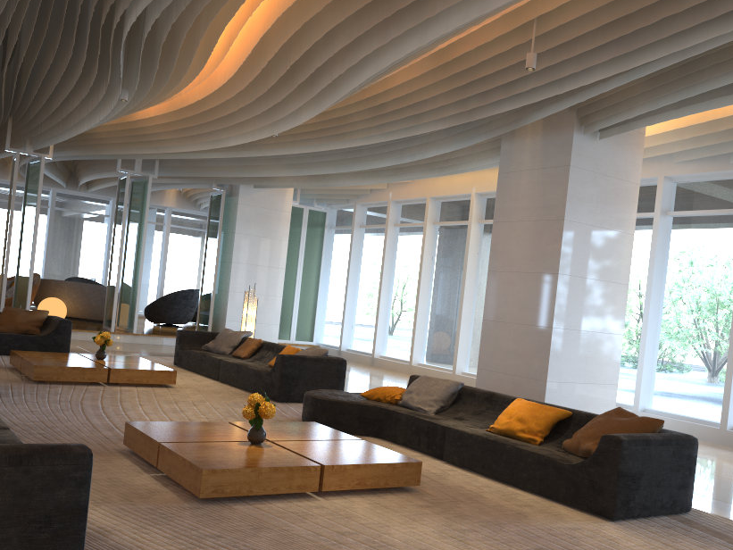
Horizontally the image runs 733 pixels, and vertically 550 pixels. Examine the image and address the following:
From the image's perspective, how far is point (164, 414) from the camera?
7831 mm

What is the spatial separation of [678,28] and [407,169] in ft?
25.5

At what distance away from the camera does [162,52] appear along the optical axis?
35.3ft

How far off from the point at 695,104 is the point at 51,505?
681 centimetres

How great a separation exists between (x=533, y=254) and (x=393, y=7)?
3822mm

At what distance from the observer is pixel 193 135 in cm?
1322

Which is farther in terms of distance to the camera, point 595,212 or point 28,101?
point 28,101

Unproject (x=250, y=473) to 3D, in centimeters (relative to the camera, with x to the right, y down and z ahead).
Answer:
(-70, 121, 482)

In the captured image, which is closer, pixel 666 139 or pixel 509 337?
pixel 509 337

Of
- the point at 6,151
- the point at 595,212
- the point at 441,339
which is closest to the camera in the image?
the point at 595,212

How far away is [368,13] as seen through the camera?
7046 mm

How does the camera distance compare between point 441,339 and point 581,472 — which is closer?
point 581,472

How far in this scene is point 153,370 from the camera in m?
9.74

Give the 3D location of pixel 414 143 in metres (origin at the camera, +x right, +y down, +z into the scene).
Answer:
(0.71, -1.91, 11.62)

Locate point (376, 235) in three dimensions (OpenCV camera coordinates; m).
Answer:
(0.22, -0.86, 17.40)

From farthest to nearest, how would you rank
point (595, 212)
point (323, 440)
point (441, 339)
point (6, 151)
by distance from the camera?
point (6, 151) → point (441, 339) → point (595, 212) → point (323, 440)

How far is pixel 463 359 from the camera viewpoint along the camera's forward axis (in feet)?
46.9

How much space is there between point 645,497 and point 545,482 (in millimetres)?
722

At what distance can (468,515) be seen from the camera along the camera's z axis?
4.97 metres

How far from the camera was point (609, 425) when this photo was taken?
5.85 m

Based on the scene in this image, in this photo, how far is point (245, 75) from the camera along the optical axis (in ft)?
33.5

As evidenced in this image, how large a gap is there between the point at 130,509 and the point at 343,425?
334 centimetres

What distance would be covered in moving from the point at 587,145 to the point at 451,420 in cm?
391
